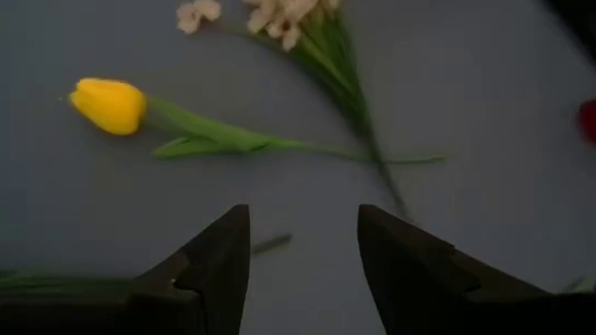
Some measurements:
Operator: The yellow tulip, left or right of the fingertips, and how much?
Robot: That's 11.3 cm left.
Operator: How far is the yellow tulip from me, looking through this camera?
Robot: Approximately 22.1 cm.
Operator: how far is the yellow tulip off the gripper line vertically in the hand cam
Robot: Target offset 1.2 cm up.
